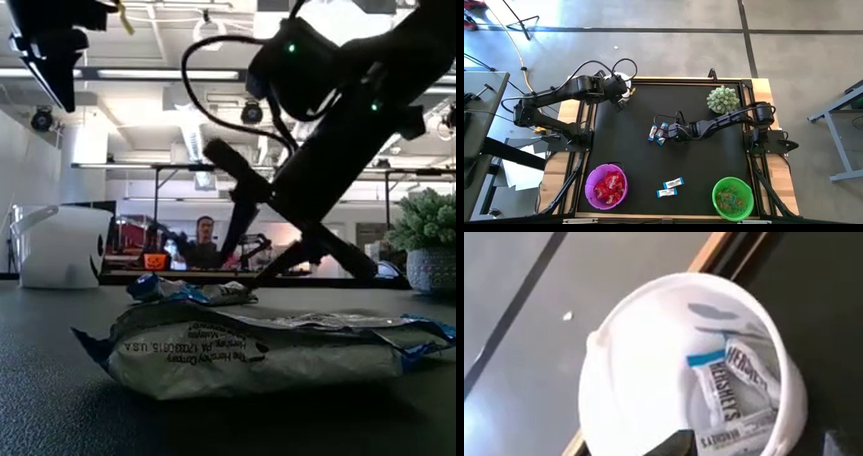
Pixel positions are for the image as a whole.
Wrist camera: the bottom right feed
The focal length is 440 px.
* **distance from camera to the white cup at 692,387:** 375 millimetres
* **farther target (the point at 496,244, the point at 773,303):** The point at 496,244
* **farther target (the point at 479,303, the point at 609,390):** The point at 479,303
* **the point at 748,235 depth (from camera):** 391 millimetres
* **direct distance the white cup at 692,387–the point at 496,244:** 1976 millimetres
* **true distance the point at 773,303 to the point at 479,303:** 1969 millimetres
